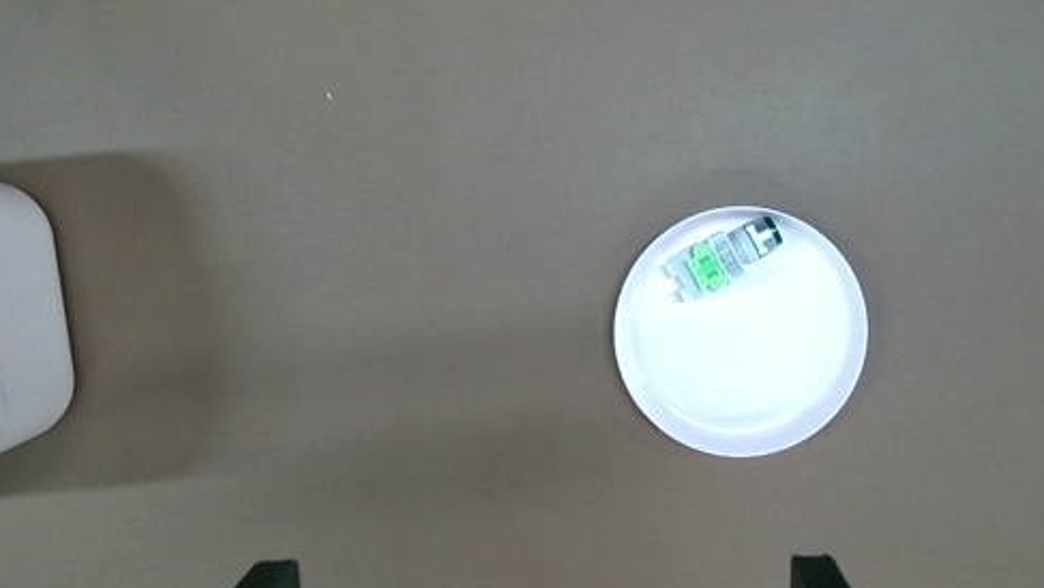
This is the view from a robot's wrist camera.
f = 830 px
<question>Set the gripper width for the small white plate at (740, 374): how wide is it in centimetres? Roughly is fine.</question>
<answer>18 cm</answer>
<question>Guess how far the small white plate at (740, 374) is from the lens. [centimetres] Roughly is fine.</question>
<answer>62 cm</answer>
